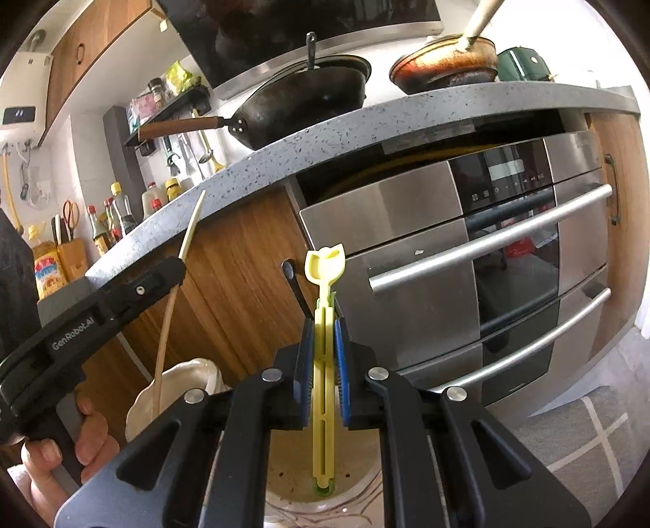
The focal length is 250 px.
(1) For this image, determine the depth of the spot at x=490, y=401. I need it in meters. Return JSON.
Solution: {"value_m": 0.388}
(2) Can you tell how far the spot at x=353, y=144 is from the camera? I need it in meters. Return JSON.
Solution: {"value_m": 0.241}
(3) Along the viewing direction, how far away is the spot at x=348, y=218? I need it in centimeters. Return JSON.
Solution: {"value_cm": 29.7}
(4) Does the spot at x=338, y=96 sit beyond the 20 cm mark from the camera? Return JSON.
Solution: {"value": true}
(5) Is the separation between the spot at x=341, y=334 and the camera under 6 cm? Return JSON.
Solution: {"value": false}
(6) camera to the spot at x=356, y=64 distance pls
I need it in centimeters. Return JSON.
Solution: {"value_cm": 39.2}
